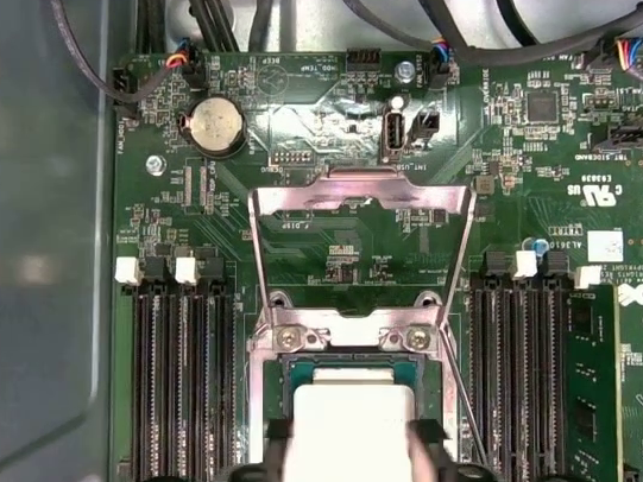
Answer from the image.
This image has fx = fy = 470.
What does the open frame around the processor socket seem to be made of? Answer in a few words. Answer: Shiny silver metal
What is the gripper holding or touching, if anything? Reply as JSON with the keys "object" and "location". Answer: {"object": "white block-like piece", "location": "over the CPU socket at the bottom centre"}
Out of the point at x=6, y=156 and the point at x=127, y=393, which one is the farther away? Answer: the point at x=127, y=393
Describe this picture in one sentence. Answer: A gripper reaches over a green computer motherboard with an open metal CPU socket frame, memory slots on both sides, a round coin battery and cables along the top.
